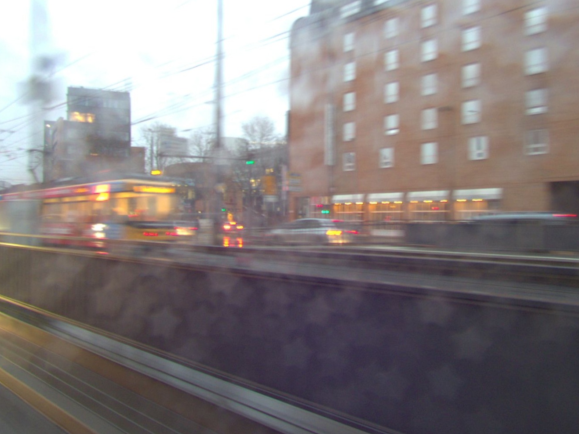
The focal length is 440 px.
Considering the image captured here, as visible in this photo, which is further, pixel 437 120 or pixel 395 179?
pixel 395 179

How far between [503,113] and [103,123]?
63981 millimetres

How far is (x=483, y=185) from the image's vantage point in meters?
32.9

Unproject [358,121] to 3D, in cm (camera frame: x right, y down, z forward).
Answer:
(635, -859, 4031)

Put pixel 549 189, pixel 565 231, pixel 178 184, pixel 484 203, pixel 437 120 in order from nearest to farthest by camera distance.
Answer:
1. pixel 565 231
2. pixel 178 184
3. pixel 549 189
4. pixel 484 203
5. pixel 437 120

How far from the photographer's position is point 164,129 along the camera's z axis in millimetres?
26153

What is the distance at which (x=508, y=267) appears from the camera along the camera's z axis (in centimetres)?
1045

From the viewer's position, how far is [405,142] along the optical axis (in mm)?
37128

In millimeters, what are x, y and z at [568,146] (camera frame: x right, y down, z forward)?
(18454, -4572, 29377)

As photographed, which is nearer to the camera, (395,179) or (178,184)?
(178,184)

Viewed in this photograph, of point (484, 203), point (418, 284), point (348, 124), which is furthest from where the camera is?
point (348, 124)

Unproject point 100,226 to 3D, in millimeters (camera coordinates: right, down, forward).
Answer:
(-7835, 374, 18000)

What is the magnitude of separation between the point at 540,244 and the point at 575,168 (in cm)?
1899

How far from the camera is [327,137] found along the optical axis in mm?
41395

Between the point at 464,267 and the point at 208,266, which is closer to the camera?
the point at 464,267

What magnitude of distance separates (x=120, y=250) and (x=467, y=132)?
1074 inches

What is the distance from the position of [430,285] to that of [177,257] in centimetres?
816

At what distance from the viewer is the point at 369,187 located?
129 ft

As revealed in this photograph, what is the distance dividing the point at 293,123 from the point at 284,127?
558cm

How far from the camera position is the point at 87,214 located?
18946 mm

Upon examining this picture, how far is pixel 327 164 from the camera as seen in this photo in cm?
4131

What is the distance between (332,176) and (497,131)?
49.1 ft

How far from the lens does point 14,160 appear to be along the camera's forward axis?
29.6 metres
